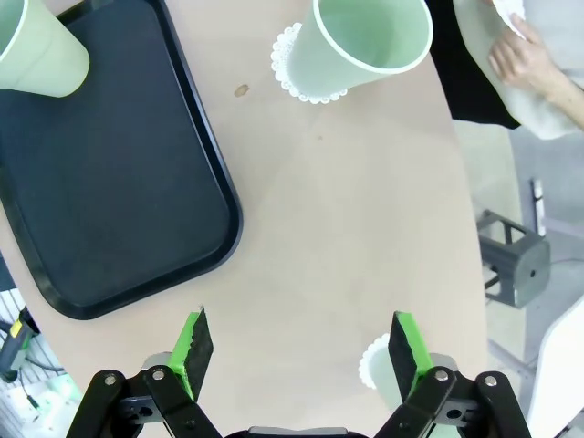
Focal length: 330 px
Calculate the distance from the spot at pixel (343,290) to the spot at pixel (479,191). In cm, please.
It comes to 132.8 centimetres.
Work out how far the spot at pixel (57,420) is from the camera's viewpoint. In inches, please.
16.4 inches, roughly.
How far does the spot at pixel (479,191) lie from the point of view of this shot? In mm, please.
The depth is 1398 millimetres.
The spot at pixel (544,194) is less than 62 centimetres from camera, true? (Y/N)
N
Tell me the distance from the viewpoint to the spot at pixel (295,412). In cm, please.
The camera is 41.8 centimetres from the spot at pixel (295,412).
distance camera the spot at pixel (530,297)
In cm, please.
The camera is 116.5 centimetres from the spot at pixel (530,297).
